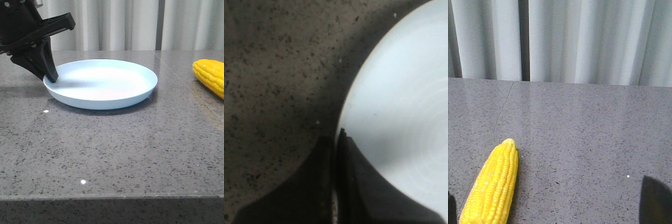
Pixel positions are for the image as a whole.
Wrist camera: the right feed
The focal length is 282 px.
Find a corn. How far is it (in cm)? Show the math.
Position in the image: (492, 190)
Edges: (474, 182), (513, 199)
Apparent size = √((513 - 474)² + (199 - 182)²) = 43 px
True size ≈ 5.1 cm
Depth = focal length · true size / apparent size = 282 · 5.1 / 43 = 33.4 cm
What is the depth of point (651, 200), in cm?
10.5
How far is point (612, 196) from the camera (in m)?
0.388
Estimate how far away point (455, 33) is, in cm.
67.4
